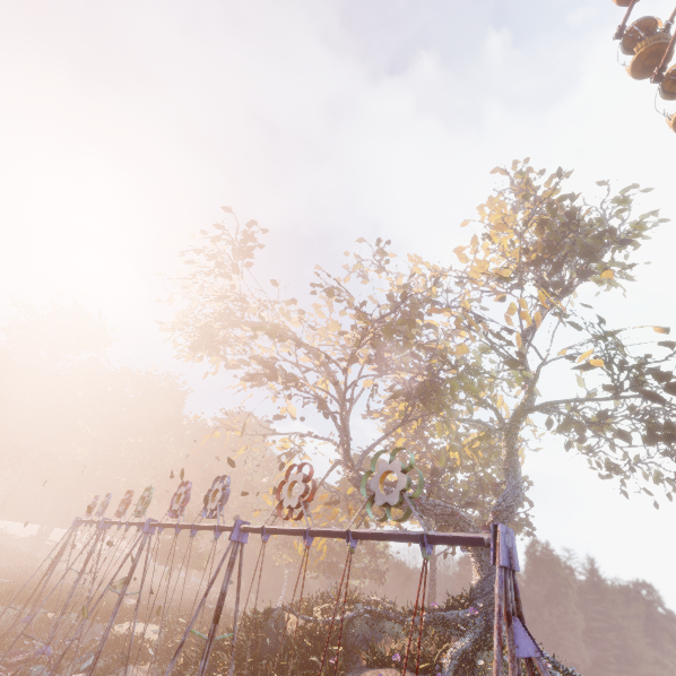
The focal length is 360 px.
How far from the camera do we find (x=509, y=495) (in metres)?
19.5

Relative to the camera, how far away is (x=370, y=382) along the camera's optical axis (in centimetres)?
2651

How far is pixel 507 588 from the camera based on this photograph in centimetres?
390

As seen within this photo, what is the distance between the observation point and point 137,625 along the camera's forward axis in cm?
2326

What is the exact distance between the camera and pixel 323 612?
62.6 feet

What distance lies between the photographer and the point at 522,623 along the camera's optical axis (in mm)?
3744

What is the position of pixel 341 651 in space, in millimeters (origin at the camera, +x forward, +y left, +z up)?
(14116, -140, -12269)

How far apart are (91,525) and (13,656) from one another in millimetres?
5842

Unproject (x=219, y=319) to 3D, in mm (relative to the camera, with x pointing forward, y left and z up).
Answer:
(25934, 8548, 1346)

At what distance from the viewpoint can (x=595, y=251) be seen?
23.9m

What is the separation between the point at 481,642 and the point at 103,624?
22576mm

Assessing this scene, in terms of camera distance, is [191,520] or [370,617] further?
[191,520]

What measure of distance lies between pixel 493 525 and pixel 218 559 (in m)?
88.2

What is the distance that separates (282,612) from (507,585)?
14.9 meters

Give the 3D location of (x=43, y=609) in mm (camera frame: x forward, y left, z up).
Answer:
(23560, 19559, -18037)

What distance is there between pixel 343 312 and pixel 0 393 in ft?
204

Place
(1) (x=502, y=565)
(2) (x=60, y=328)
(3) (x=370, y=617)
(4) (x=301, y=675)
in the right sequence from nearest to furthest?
(1) (x=502, y=565)
(4) (x=301, y=675)
(3) (x=370, y=617)
(2) (x=60, y=328)

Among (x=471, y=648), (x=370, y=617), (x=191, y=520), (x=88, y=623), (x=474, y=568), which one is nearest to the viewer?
(x=471, y=648)

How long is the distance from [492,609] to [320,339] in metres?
17.1

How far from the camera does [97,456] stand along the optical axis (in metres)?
69.0

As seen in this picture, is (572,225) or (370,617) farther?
(572,225)

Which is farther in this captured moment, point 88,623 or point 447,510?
point 88,623

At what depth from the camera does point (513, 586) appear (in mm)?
4039
